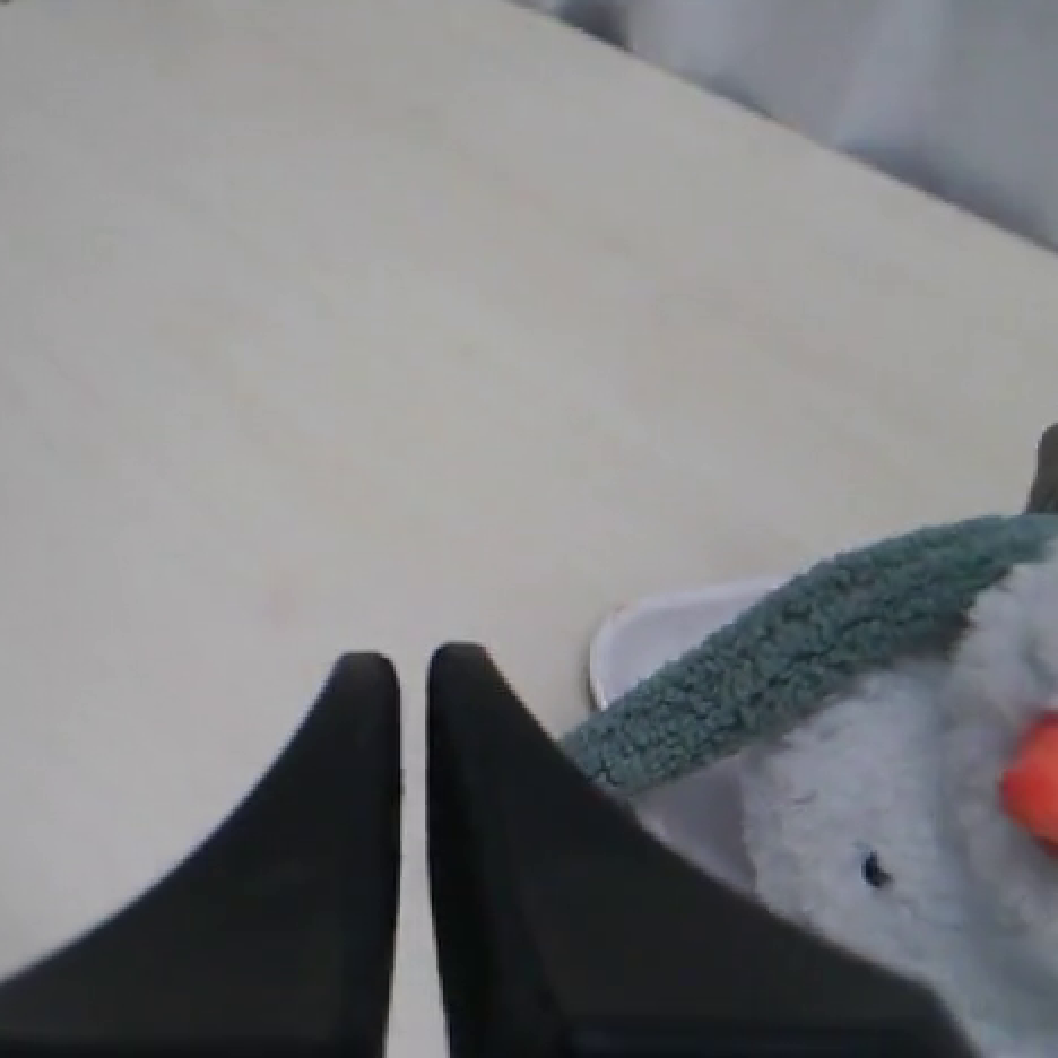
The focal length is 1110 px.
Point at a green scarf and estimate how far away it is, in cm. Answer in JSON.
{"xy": [801, 645], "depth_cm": 30.4}
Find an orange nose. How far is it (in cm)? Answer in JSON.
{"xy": [1054, 790], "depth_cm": 20.9}
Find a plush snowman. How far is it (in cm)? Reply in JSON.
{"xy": [903, 866], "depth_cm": 26.7}
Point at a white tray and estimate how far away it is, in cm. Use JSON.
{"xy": [654, 631], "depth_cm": 41.3}
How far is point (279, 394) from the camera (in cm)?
48.1
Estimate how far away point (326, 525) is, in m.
0.440
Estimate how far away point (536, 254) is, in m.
0.537
